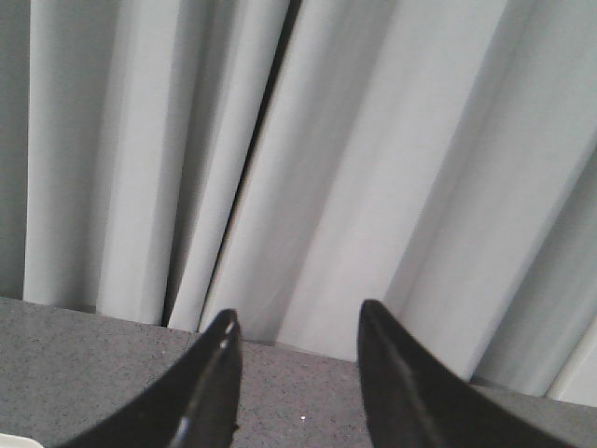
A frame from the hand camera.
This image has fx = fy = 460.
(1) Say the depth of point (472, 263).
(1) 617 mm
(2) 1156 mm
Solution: (1) 617 mm
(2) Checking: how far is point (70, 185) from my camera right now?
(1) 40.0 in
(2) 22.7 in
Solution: (2) 22.7 in
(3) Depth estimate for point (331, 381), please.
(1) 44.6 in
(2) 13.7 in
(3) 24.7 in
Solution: (3) 24.7 in
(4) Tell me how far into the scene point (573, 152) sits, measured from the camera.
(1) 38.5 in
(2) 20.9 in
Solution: (2) 20.9 in
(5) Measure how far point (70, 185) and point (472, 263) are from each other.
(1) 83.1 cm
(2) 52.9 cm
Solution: (2) 52.9 cm
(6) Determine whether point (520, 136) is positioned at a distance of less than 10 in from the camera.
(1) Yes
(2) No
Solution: (2) No
